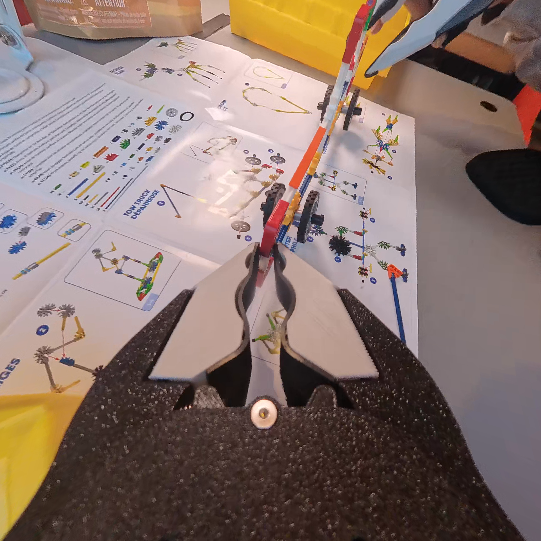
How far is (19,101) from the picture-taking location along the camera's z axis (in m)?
0.235

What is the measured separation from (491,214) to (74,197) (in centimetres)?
47.2

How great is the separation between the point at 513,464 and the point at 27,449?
29.2cm

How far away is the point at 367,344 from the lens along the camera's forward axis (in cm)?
7.3

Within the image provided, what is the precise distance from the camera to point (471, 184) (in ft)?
1.047

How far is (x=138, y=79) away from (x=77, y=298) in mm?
298

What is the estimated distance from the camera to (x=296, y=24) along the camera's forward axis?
36.0 cm

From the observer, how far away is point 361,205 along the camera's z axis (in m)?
0.264

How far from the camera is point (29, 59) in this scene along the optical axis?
264 millimetres

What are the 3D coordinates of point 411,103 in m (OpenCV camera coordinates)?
(0.248, -0.294, 0.400)

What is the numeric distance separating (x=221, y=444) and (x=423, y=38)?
14.13 inches

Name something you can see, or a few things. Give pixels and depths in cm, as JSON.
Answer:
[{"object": "instruction sheet", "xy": [117, 140], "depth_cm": 24.1}, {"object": "red connector", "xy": [273, 225], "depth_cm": 12.1}, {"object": "toy vehicle model", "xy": [307, 164], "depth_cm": 14.4}]

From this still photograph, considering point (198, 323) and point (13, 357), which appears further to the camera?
point (13, 357)

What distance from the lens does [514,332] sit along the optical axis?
8.61 inches

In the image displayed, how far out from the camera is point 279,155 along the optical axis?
0.910 feet

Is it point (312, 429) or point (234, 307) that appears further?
point (234, 307)

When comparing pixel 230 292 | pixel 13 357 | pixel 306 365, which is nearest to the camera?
pixel 306 365

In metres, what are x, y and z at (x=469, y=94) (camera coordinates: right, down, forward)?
(0.407, -0.361, 0.464)
